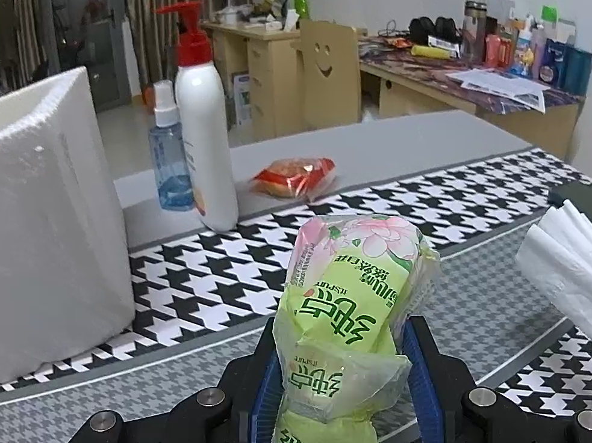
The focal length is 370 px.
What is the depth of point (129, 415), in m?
0.175
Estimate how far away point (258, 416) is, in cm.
7.4
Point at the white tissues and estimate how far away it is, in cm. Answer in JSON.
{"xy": [583, 276], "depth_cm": 15.2}
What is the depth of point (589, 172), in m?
1.012
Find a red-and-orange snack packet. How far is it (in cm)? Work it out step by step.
Position in the image: (297, 177)
Opposite edges: (251, 180), (329, 177)
Size in pixels = sqrt((329 - 251)^2 + (180 - 177)^2) = 78 px
Physical size ≈ 8.0 cm
Depth = focal length * physical size / size in pixels = 370 * 8.0 / 78 = 37.9 cm
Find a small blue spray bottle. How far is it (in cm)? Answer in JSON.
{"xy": [168, 155], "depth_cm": 31.7}
